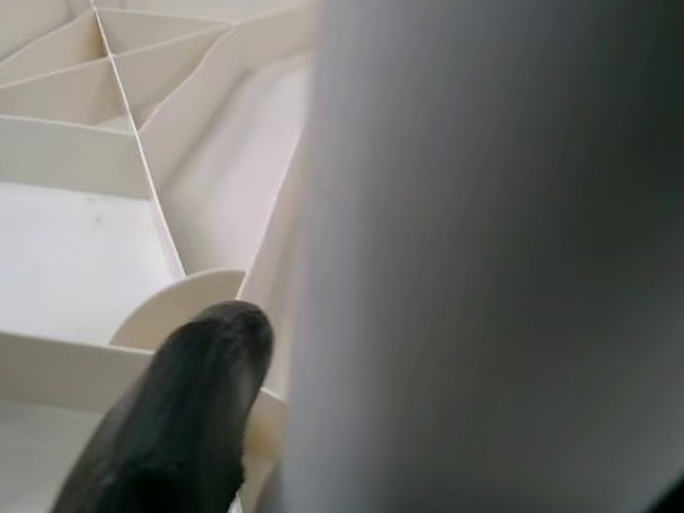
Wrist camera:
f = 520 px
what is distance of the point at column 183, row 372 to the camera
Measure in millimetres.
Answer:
67
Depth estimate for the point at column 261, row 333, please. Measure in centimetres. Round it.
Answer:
8
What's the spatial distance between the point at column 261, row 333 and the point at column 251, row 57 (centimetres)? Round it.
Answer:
38
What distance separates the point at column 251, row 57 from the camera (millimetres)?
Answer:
414
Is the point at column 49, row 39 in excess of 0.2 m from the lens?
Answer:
Yes.
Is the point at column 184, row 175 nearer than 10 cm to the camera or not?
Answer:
No.
